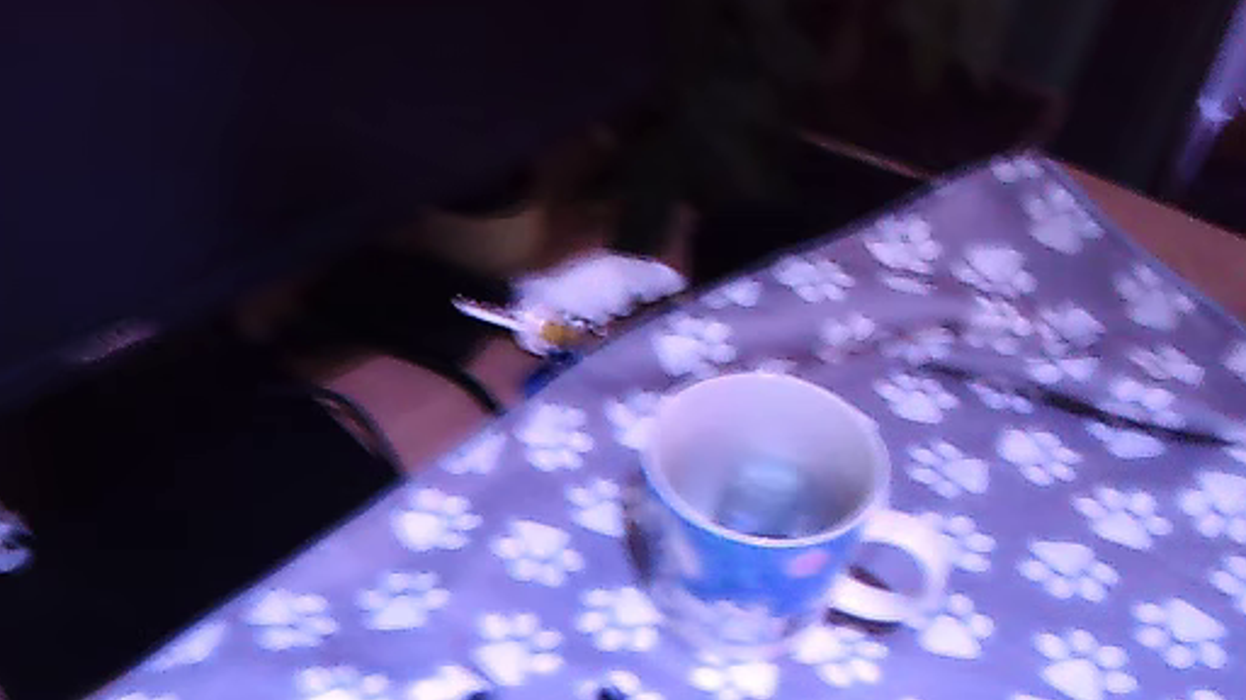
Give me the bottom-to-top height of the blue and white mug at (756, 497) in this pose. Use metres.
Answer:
0.078m.
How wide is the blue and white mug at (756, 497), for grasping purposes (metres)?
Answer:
0.093m.
